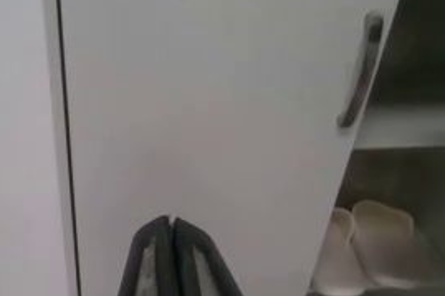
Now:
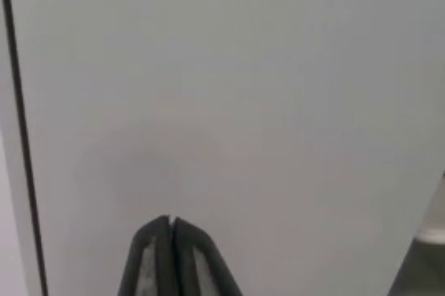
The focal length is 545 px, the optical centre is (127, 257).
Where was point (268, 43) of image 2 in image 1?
[213, 213]
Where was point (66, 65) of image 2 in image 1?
[111, 225]
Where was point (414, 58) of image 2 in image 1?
[292, 217]
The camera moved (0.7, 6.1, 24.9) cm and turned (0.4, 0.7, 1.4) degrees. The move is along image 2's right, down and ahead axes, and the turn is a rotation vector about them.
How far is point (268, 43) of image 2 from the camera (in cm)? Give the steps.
In image 1: (213, 213)
Lens distortion: small
With the camera's turn undone = (213, 213) rotated by (-0.4, -0.7, -1.4) degrees = (205, 215)
Disparity in y = 215 - 43 = 172 px
Pixels from centre = 215 - 257 = -42 px
Depth = (focal length * move down - pixels from centre * move ahead) / disparity = (545 * 6.1 - (-42) * 24.9) / 172 = (3324.5 - (-1045.8)) / 172 = 4370.3 / 172 = 25.4 cm
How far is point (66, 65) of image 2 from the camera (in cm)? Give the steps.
In image 1: (111, 225)
Lens distortion: small
With the camera's turn undone = (111, 225) rotated by (-0.4, -0.7, -1.4) degrees = (104, 229)
Disparity in y = 229 - 65 = 164 px
Pixels from centre = 229 - 257 = -28 px
Depth = (focal length * move down - pixels from centre * move ahead) / disparity = (545 * 6.1 - (-28) * 24.9) / 164 = (3324.5 - (-697.2)) / 164 = 4021.7 / 164 = 24.5 cm
